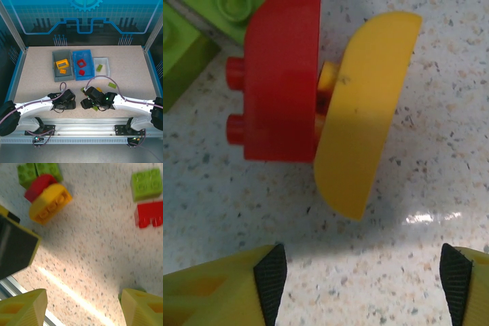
my fingertips and the green brick at <170, 61>, less than 6 cm apart? Write 1 for yes and 0 for no.
Answer: 0
Is the red brick at <282, 82> less than 3 cm from where the fingers end? Write 1 for yes and 0 for no.
Answer: 0
